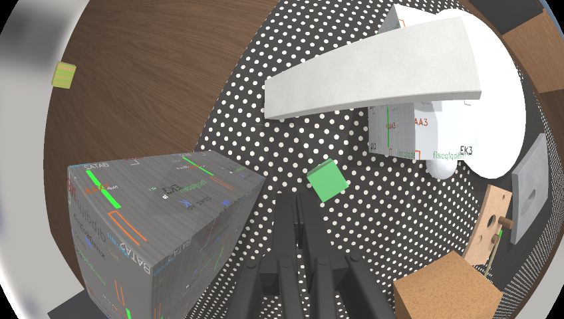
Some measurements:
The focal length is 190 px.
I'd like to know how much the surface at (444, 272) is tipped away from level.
90 degrees
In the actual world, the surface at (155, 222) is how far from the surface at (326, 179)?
0.145 meters
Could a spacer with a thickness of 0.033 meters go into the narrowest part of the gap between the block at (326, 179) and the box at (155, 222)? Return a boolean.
true
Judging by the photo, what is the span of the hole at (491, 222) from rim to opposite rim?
0.026 meters
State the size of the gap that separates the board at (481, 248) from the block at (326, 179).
0.244 meters
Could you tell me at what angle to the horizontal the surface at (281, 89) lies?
45 degrees
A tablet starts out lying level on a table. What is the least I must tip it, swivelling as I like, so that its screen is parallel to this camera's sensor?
9 degrees
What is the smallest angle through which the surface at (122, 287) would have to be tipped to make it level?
0 degrees
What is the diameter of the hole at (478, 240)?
0.017 meters
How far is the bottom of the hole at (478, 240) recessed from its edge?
0.003 meters
